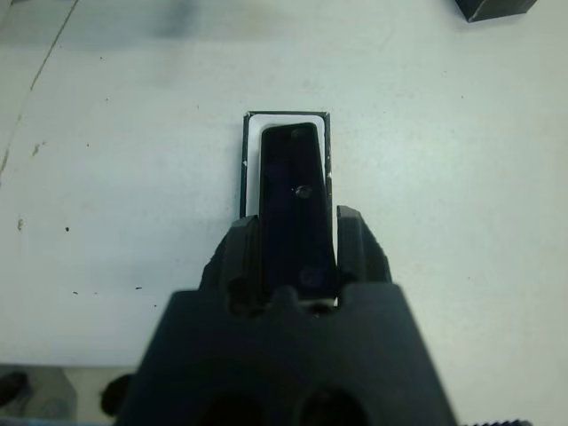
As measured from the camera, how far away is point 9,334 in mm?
151

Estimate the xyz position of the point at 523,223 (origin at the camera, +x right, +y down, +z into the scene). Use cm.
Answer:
(14.3, -0.3, 16.2)

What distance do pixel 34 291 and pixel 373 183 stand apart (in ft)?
0.718

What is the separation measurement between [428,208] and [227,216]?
125 mm

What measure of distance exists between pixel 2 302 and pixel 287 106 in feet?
0.713

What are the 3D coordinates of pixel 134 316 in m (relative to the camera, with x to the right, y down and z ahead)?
(-0.093, 0.052, 0.153)

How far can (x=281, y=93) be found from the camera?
0.589 feet

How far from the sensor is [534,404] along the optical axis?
0.144m

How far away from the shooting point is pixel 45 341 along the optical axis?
0.151m

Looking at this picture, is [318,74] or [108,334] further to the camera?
[318,74]

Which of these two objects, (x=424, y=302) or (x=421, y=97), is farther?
(x=421, y=97)

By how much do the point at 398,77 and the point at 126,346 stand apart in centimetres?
24.2

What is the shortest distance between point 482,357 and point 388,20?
0.761ft

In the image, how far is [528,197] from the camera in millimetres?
165

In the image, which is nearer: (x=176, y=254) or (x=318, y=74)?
(x=176, y=254)

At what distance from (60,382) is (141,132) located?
0.517 ft

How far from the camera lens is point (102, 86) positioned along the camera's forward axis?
181 mm

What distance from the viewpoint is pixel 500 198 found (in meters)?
0.165

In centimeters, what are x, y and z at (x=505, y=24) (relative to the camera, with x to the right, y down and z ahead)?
(15.9, -15.2, 18.9)

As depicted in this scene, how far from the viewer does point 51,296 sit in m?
0.155

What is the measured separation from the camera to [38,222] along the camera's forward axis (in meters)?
0.164
